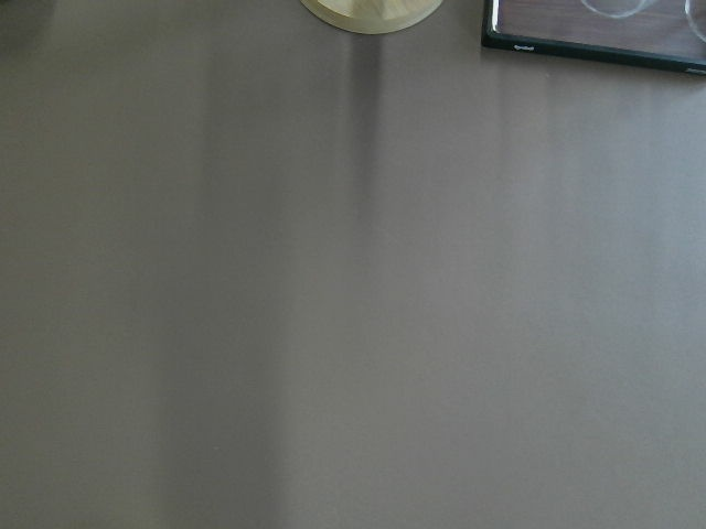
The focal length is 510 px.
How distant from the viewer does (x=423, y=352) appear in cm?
40.5

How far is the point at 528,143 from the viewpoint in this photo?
41.8cm

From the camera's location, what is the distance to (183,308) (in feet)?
1.331

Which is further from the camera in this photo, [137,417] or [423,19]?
[423,19]

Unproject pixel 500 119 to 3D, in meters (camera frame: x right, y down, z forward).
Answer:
(0.120, -0.118, 0.419)

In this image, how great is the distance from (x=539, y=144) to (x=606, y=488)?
278mm

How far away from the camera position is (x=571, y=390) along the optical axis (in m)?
0.404

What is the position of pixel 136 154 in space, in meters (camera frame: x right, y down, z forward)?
(-0.177, -0.088, 0.415)

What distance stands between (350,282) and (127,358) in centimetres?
18.6

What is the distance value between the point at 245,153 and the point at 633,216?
12.59 inches

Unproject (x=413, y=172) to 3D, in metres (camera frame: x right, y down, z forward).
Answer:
(0.048, -0.074, 0.415)

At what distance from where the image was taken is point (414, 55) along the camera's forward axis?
423 mm

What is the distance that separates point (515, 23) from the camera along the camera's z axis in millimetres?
415

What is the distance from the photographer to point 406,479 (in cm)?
39.7

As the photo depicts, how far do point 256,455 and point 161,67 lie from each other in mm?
323

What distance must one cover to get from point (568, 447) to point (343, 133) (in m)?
0.308

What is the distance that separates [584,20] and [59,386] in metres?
0.514

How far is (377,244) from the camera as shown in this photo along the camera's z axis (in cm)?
41.0

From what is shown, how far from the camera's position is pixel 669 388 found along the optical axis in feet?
1.326
